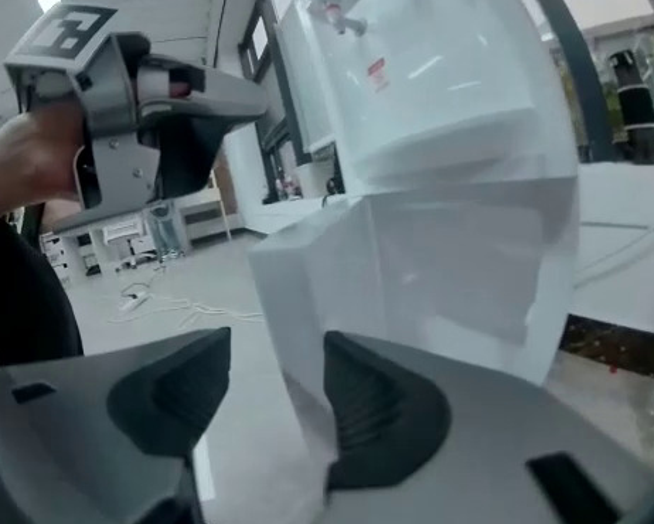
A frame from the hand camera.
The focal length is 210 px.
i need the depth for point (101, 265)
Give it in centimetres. 199.4cm from the camera.
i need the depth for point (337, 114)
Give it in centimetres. 28.6cm from the camera.
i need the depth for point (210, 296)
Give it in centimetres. 101.0cm from the camera.
